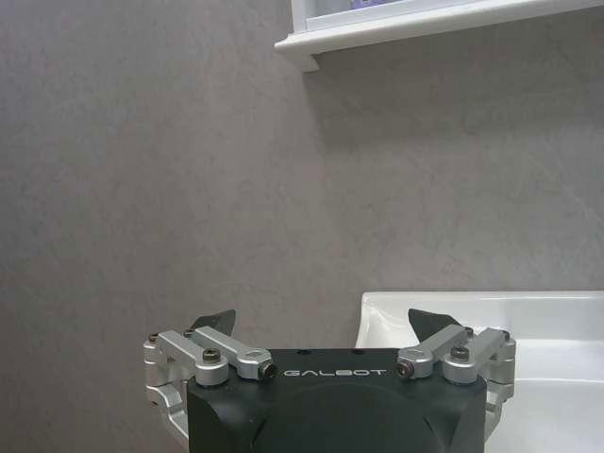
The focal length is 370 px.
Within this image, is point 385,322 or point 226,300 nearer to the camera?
point 385,322

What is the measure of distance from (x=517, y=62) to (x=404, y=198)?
23.7cm

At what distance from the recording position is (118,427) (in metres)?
0.83

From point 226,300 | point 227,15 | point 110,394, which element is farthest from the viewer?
point 110,394

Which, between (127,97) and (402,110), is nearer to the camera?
(402,110)

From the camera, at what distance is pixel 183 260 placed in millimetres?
692

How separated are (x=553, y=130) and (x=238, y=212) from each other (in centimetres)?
49.1

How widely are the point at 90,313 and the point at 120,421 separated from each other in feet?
0.85

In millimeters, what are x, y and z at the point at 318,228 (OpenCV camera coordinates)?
(25, -5, 616)

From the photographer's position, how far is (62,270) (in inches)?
30.20

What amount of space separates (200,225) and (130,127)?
8.43 inches

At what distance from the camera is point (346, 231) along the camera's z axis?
0.60 metres

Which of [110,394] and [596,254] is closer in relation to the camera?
[596,254]

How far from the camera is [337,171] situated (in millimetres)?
587

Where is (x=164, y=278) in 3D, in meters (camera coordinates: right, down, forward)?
(-0.268, 0.091, 0.712)

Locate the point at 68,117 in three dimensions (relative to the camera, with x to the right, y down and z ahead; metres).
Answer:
(-0.441, -0.215, 0.686)

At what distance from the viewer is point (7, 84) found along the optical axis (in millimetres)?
707

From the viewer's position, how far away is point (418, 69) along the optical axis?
52.8 centimetres

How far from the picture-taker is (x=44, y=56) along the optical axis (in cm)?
67.2

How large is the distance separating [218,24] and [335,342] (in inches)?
22.20

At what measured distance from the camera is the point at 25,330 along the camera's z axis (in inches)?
32.65

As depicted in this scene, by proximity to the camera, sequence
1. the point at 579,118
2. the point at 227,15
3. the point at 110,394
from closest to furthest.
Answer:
1. the point at 579,118
2. the point at 227,15
3. the point at 110,394

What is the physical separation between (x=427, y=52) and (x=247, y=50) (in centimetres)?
27.1
